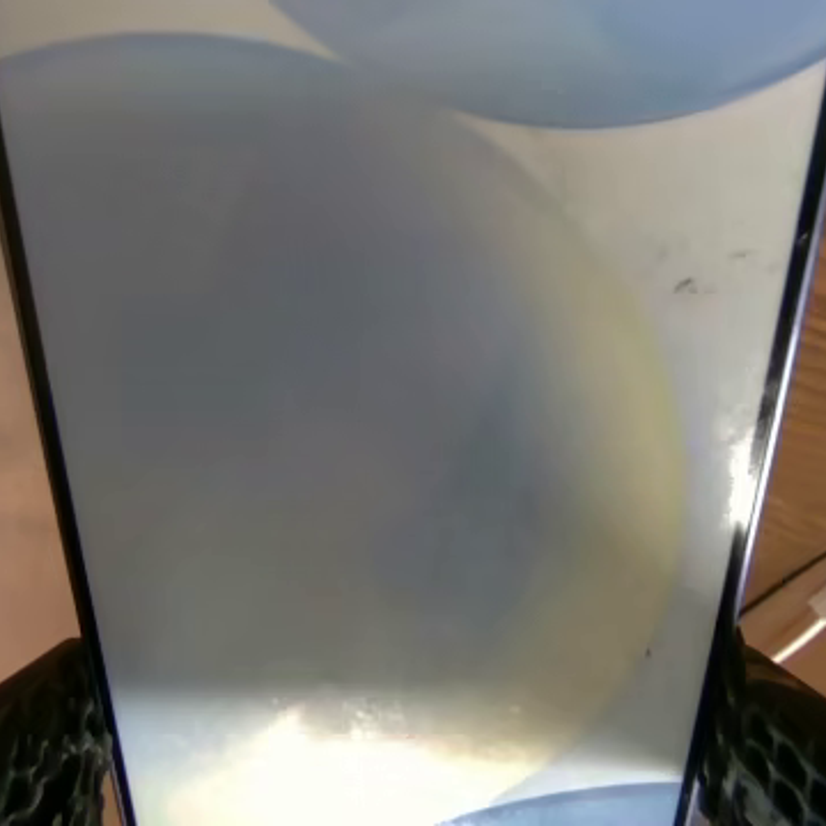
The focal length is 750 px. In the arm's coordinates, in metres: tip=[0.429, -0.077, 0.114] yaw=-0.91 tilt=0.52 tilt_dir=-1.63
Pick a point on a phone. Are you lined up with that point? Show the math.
Phone: at (411, 230)
Going straight down, the gripper lands at: (410, 678)
Error right in the image ~ 0.008 m
Error up in the image ~ 0.054 m
Image right, in the arm's axes = (cos(yaw), sin(yaw)) = (cos(-0.91), sin(-0.91)) = (0.614, -0.790)
Image up, in the arm's axes = (-sin(yaw), cos(yaw)) = (0.790, 0.614)
Move = error right * image right + error up * image up = 0.008 * (0.614, -0.790) + 0.054 * (0.790, 0.614) = (0.048, 0.027) m
New position = tip + move = (0.429, -0.077) + (0.048, 0.027) = (0.477, -0.050) m
Length of the move = sqrt(0.048**2 + 0.027**2) = 0.055 m
Lined up (within 0.02 m)? 0.055 >= 0.02, so no
